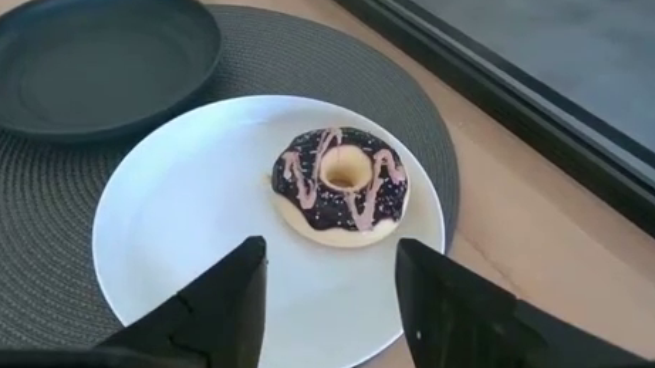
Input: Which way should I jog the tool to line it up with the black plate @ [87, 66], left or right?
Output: left
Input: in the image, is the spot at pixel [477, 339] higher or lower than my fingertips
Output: lower
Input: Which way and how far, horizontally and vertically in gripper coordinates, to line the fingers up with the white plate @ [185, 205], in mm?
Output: left 74 mm; down 49 mm
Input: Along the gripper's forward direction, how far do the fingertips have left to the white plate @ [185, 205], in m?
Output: 0.162 m
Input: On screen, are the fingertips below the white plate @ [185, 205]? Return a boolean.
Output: true
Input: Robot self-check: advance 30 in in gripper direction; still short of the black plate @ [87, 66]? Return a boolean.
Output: false
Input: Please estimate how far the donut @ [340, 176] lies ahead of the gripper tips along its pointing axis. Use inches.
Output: 6.5 in
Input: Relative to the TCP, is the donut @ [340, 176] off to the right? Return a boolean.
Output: true
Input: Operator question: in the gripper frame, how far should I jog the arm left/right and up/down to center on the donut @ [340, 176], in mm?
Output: right 18 mm; down 32 mm
